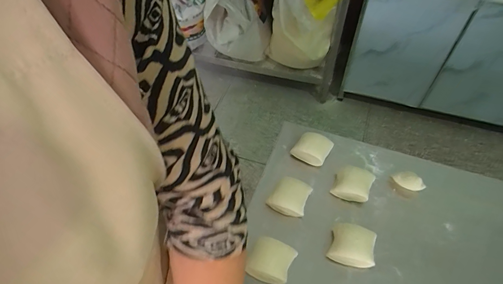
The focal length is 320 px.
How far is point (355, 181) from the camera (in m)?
0.588
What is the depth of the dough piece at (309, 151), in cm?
64.8
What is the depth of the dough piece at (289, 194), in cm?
59.2
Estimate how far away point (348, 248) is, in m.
0.516
